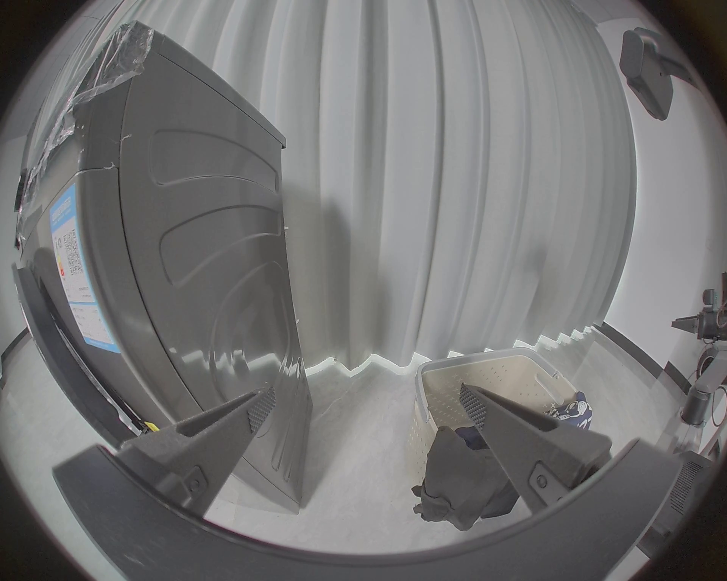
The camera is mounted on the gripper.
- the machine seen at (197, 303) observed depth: 15 centimetres
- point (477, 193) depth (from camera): 55 centimetres
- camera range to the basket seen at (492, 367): 45 centimetres
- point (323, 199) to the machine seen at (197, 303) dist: 53 centimetres
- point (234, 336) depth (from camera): 21 centimetres
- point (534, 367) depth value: 41 centimetres
